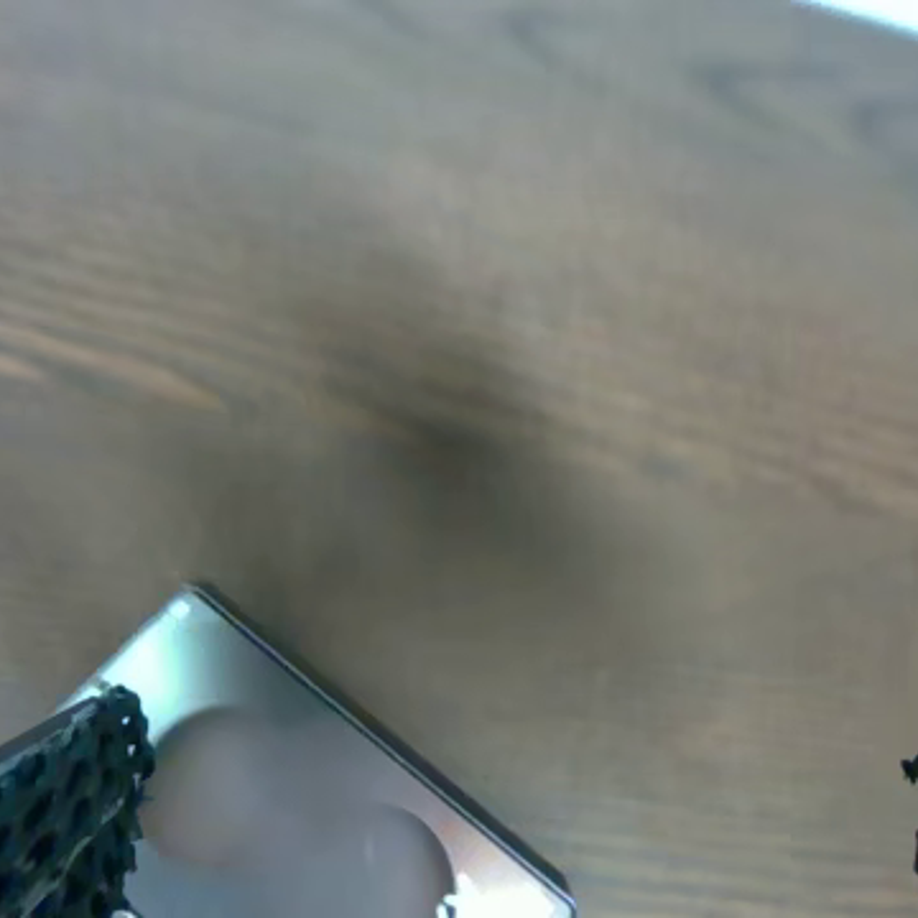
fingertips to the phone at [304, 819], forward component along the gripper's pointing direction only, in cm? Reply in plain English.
For the fingertips to be even with the phone at [304, 819], the arm must advance 10.8 centimetres.
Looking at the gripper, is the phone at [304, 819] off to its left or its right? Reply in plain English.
With the gripper as reference, the phone at [304, 819] sits to the left.
